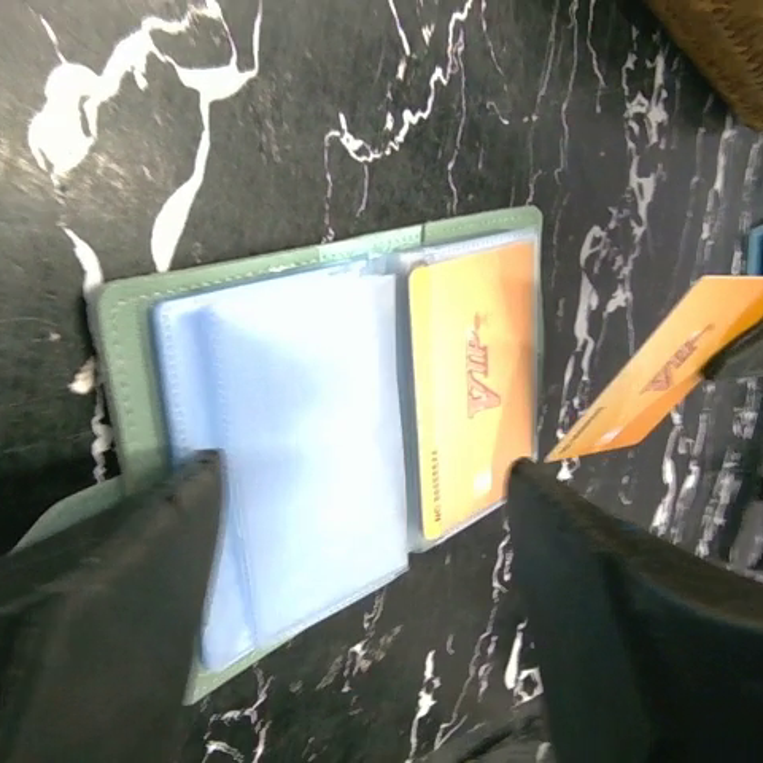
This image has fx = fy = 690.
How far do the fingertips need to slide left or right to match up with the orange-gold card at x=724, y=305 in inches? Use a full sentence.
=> The left-right offset of the orange-gold card at x=724, y=305 with respect to the end effector is 4.4 in to the right.
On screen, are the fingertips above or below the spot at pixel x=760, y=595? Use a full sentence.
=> The fingertips appear above the spot at pixel x=760, y=595 in the camera image.
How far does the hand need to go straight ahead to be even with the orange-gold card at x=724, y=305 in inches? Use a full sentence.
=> Projected onto the approach axis, the distance from the fingertips to the orange-gold card at x=724, y=305 comes to 2.9 in.
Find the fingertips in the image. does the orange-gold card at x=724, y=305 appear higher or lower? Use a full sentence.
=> The orange-gold card at x=724, y=305 is higher in the image.
